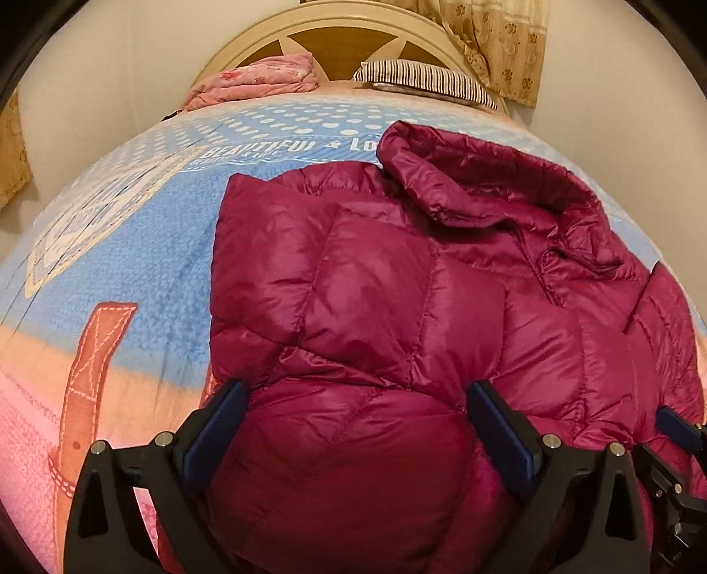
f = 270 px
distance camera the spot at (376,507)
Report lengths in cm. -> 7.5
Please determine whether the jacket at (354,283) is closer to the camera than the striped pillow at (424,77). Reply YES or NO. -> YES
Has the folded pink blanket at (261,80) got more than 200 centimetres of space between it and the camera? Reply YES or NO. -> NO
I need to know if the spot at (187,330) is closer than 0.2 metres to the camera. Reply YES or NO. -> YES
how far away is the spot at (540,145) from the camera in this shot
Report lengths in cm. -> 50.6
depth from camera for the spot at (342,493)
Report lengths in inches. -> 3.2
